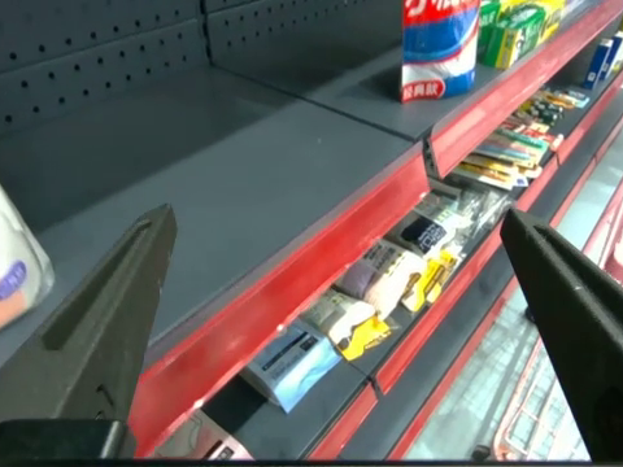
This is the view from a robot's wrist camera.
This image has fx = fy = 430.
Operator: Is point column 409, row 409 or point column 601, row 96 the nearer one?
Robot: Point column 409, row 409
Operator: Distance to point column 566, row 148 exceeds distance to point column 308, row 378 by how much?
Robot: 54.7 cm
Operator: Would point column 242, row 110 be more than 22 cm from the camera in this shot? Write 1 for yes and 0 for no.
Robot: 1
